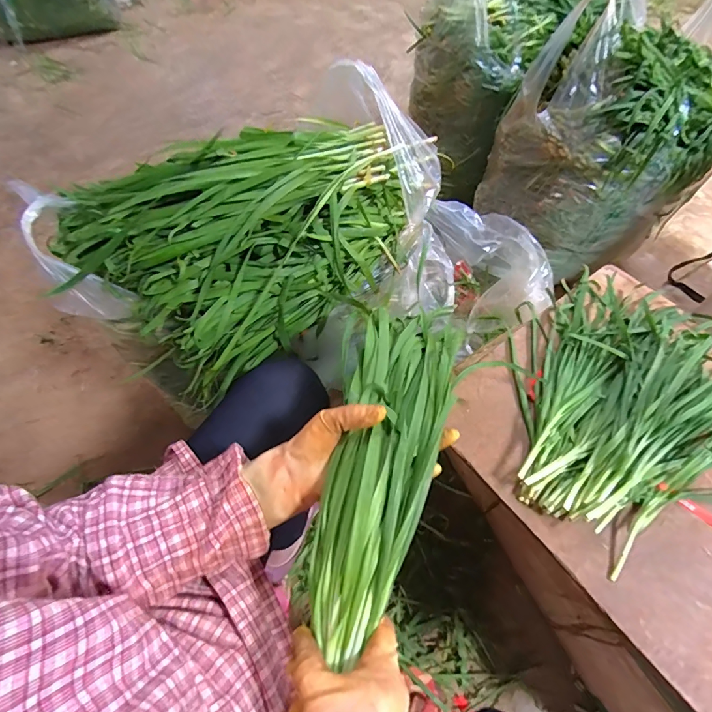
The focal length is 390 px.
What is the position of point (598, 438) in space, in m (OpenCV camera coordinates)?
(0.311, 0.106, 0.503)

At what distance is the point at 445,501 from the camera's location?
2.742 ft

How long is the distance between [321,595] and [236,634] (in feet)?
0.321

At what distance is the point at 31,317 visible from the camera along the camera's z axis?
1.021 metres

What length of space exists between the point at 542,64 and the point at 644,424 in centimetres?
71.7

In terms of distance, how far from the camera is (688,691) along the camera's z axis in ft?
1.323

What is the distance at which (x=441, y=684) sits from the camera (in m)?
0.692

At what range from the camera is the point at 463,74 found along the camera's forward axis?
0.958 m

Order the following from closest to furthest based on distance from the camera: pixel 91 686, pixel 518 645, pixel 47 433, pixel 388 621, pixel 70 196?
pixel 91 686 → pixel 388 621 → pixel 70 196 → pixel 518 645 → pixel 47 433

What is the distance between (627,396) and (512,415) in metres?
0.151

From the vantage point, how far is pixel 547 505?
0.483m

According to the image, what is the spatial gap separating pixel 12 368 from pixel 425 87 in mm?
1248

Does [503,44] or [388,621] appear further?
[503,44]

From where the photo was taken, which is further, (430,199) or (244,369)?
(430,199)

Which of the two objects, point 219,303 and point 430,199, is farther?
point 430,199

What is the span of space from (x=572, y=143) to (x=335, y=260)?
58.6 cm

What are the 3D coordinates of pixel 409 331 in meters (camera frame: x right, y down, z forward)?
(0.062, -0.028, 0.451)

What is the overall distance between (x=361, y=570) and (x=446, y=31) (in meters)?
1.125

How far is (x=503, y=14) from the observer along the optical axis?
0.940 meters

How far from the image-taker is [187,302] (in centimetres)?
49.5

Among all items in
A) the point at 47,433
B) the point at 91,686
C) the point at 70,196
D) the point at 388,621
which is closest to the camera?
the point at 91,686

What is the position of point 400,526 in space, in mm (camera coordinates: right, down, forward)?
(38, 145, 334)

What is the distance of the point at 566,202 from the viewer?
865mm
